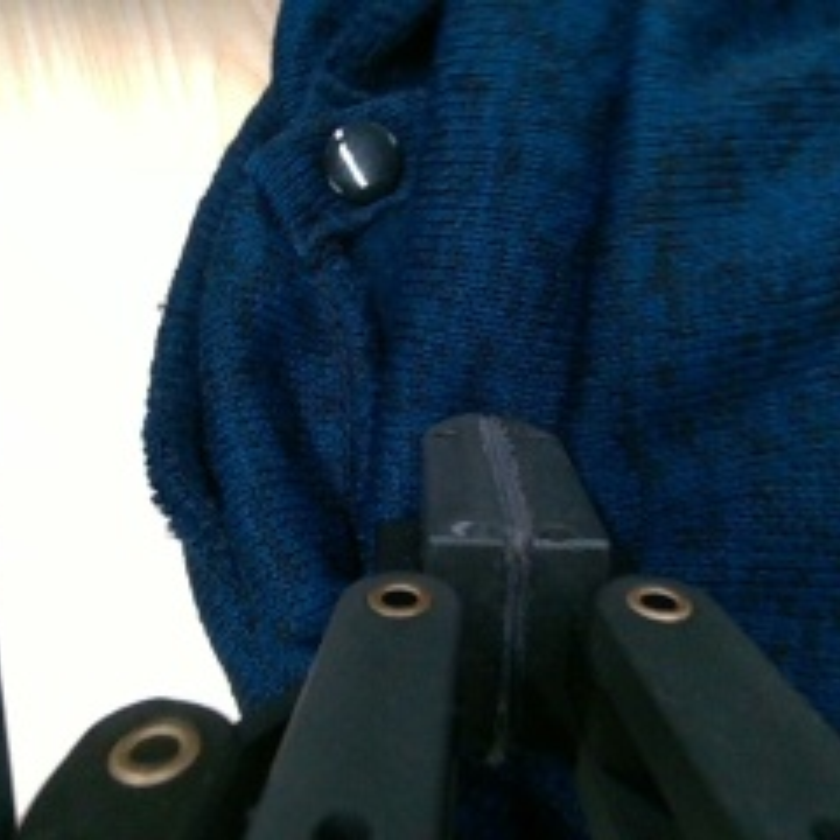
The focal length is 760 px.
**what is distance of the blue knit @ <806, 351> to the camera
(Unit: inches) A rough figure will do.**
~5in.

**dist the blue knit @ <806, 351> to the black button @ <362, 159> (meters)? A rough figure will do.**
~0.08m.

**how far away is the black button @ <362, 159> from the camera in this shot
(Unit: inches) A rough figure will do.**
~6in.

